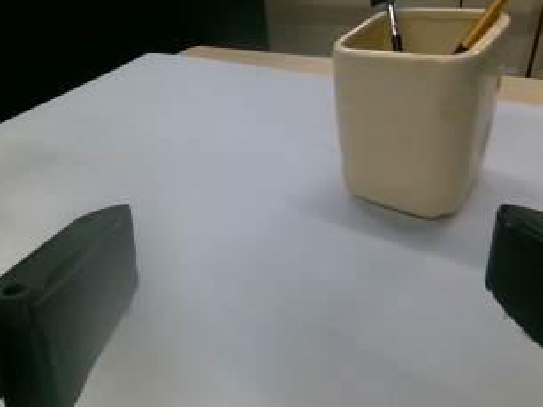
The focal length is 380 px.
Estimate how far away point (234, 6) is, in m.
1.264
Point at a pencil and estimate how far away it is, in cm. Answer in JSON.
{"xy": [489, 15], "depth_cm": 21.5}
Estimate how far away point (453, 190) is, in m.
0.229
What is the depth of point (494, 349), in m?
0.180
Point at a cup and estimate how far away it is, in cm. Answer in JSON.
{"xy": [418, 107], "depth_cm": 20.0}
